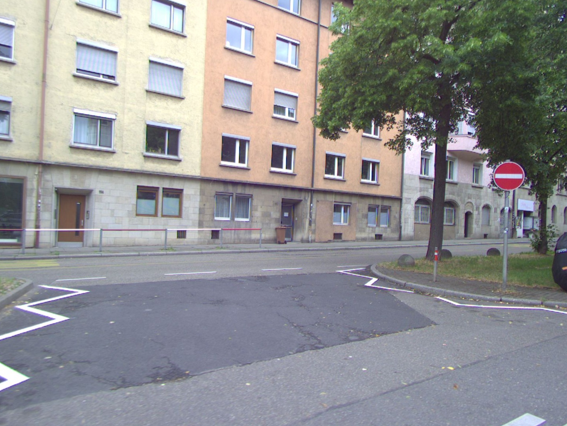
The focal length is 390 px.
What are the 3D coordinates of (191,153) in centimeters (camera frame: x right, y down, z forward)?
(-457, -279, 1894)

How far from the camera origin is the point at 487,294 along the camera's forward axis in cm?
841

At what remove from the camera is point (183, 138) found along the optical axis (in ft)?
61.5

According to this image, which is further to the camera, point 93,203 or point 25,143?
point 93,203

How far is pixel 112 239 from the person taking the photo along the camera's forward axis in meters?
16.8

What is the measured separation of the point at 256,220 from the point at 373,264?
9.78 metres

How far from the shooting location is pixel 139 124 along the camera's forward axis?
57.4ft

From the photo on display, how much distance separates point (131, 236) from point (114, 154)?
11.8 ft

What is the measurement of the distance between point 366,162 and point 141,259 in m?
18.1

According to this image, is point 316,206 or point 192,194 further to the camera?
point 316,206

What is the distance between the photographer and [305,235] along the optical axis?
915 inches

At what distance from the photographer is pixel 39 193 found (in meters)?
15.1

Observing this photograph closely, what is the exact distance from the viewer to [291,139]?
2260cm

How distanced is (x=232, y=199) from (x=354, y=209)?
8959 mm

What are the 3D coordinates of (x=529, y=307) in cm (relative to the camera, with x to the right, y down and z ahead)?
(452, 168, 758)

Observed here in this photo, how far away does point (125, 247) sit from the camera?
1541 centimetres

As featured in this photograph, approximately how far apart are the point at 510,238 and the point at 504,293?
90.9 ft

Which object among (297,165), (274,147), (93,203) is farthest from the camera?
(274,147)

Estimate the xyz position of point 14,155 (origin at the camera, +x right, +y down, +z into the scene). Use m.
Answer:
(-10.60, -2.17, 14.61)

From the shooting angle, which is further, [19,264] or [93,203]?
[93,203]

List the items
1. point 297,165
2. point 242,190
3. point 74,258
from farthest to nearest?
point 297,165
point 242,190
point 74,258

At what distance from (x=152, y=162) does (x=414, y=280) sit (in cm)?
1294

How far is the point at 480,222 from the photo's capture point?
114 feet
